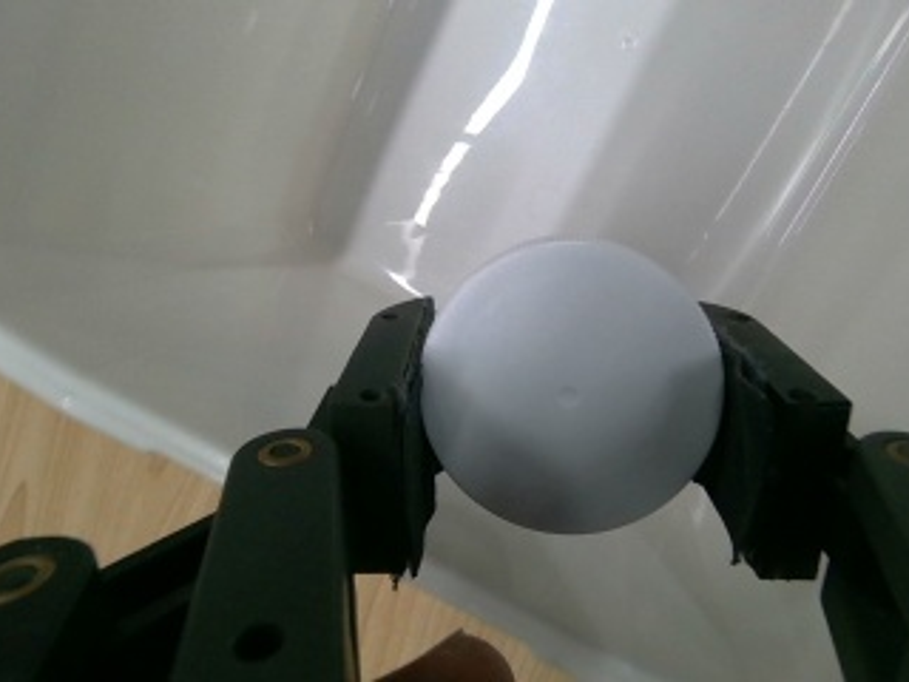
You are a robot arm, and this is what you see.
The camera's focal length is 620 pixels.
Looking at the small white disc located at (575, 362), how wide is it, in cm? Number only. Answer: 4.3
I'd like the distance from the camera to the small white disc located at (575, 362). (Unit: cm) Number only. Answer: 8.8
